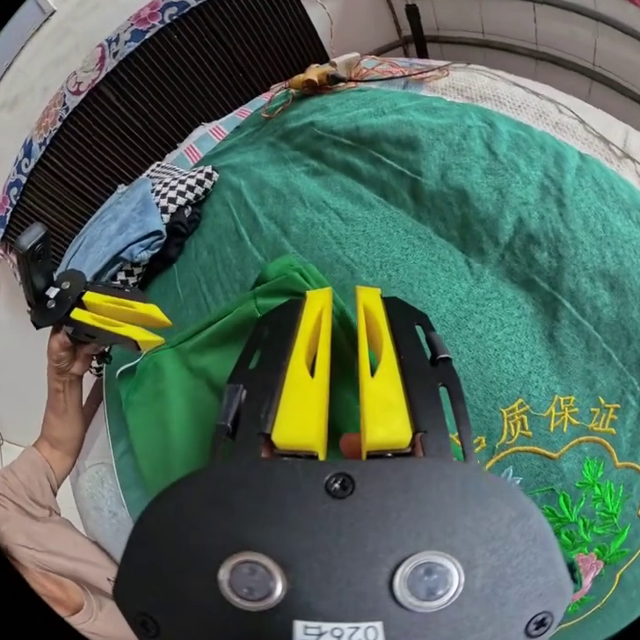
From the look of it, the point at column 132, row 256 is 35cm from the camera.
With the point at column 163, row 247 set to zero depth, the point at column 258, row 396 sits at -31cm.
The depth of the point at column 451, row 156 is 21cm.
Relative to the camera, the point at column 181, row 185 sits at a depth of 39cm.
